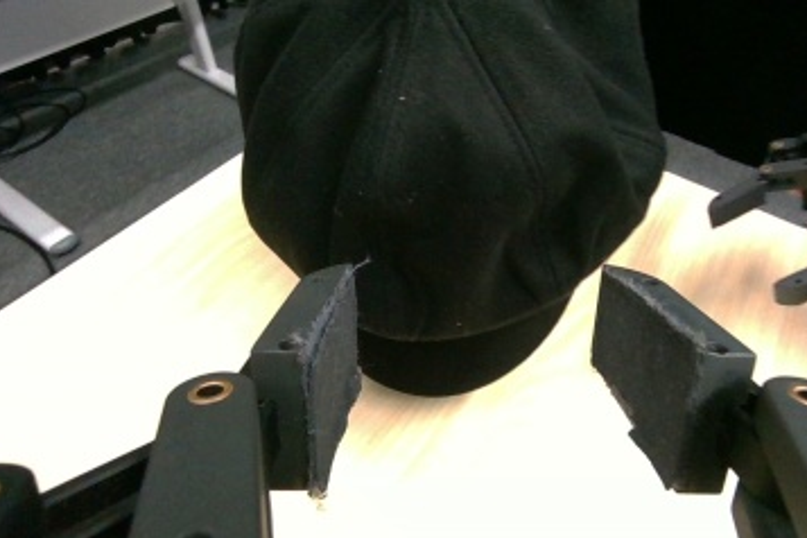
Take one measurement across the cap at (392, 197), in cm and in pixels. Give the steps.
True size: about 19.6 cm
Opposite edges: (243, 197), (649, 197)
Size in the image = 649 - 243 = 406 px
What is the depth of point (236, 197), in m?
0.46
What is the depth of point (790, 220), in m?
1.38
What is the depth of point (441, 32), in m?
0.18
